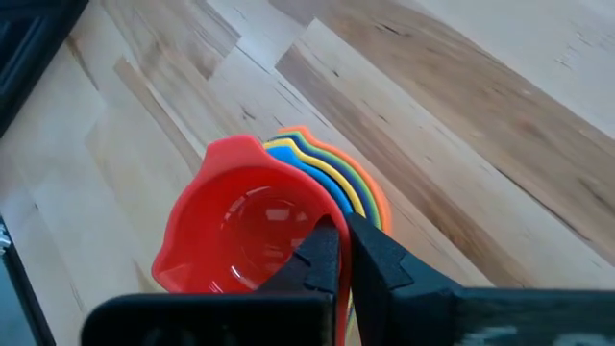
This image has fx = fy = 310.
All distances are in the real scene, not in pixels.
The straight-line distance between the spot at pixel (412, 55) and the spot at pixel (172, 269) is 170mm.
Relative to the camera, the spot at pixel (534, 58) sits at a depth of 162mm.
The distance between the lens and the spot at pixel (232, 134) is 231mm.
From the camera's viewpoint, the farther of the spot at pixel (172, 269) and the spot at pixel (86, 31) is the spot at pixel (86, 31).
